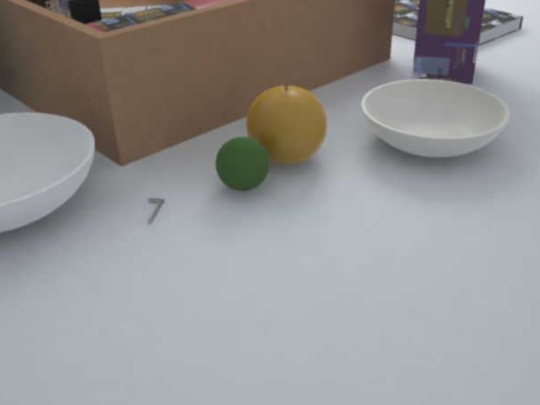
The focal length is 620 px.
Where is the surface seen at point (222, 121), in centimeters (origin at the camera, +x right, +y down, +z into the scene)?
(-4.9, -8.3, 64.3)

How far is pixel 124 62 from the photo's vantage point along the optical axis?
537 mm

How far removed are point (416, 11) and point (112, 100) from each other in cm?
55.0

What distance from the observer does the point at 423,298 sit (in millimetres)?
414

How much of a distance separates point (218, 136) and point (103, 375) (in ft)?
1.02

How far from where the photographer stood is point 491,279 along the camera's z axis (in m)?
0.43

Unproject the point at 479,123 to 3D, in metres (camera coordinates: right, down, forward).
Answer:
(0.205, -0.077, 0.606)

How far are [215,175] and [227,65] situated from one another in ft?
0.41

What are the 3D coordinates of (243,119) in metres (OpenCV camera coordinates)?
(-0.028, -0.088, 0.658)

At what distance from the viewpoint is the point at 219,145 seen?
1.998 ft

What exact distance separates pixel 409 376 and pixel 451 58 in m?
0.46

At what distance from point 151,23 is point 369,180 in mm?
234

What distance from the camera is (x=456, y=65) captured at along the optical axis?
2.352 ft

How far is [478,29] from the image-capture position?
690 millimetres

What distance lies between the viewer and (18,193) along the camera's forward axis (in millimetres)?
533

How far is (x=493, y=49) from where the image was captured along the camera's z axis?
82.4 cm

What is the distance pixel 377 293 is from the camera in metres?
0.42
